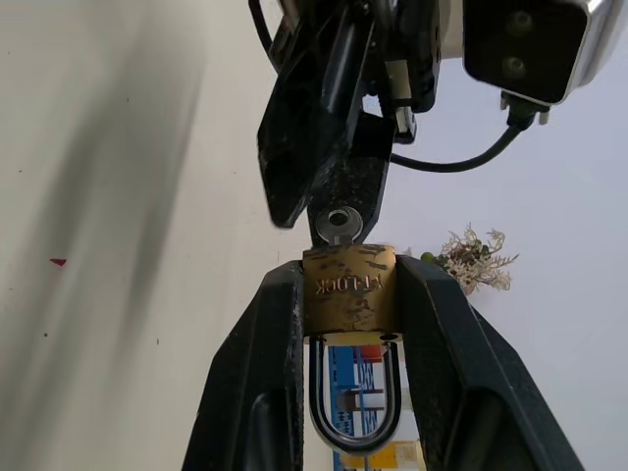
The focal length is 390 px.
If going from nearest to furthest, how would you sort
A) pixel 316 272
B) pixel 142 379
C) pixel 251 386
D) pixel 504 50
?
pixel 251 386 < pixel 316 272 < pixel 504 50 < pixel 142 379

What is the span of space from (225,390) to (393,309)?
4.4 centimetres

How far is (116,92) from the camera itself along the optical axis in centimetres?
17.8

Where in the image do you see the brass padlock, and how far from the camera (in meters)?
[350, 287], 0.091 meters

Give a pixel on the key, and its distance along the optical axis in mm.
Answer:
(340, 222), 124 mm

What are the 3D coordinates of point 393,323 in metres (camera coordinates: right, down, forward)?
(0.020, 0.020, 0.089)

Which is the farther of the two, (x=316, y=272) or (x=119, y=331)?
(x=119, y=331)

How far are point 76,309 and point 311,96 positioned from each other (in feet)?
0.370

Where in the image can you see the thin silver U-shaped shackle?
(354, 402)

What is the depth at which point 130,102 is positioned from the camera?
188 millimetres

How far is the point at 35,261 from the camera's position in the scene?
125 millimetres

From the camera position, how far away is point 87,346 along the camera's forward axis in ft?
0.465

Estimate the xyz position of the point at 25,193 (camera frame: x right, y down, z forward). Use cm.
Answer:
(-9.2, -1.3, 12.4)

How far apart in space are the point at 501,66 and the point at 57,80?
0.161 meters

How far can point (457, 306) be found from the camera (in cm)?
7.2

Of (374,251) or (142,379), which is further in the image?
(142,379)

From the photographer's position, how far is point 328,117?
9.3 centimetres

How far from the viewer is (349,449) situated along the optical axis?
88 mm

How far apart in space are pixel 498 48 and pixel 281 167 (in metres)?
0.089

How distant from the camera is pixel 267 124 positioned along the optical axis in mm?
98
